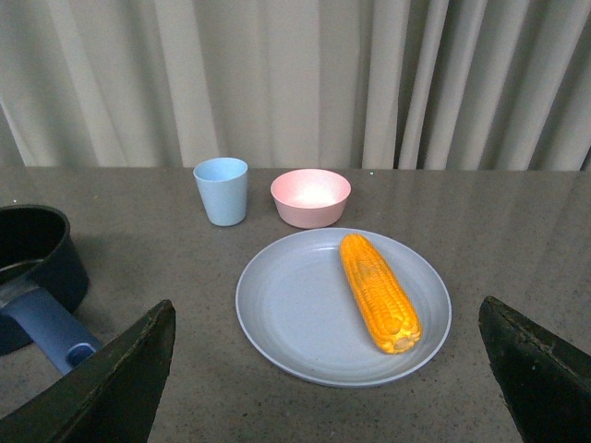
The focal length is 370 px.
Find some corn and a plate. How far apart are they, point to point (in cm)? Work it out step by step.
Corn: pixel (392, 323), depth ≈ 33.2 cm
Plate: pixel (298, 313), depth ≈ 40.0 cm
Offset across the image ≈ 8.5 cm
Depth offset = 40.0 - 33.2 = 6.8 cm
Straight-line distance = sqrt(offset across the image^2 + depth offset^2) = sqrt(8.5^2 + 6.8^2) = 10.9 cm
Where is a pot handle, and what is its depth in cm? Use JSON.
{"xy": [65, 341], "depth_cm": 27.1}
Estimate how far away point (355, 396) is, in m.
0.324
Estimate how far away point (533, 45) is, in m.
0.604
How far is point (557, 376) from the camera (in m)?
0.073
